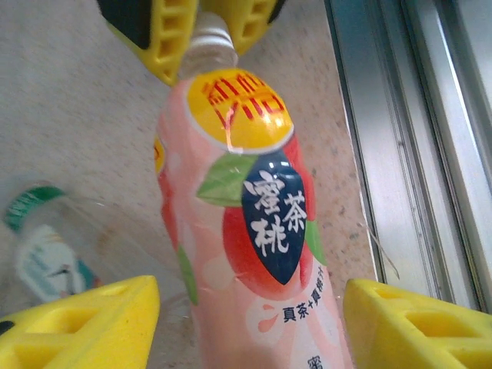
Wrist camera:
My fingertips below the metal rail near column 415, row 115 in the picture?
Yes.
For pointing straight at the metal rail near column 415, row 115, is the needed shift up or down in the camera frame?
Up from the camera's view.
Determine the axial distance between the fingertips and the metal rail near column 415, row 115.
The metal rail near column 415, row 115: 8.8 cm.
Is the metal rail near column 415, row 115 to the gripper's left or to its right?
Should be right.
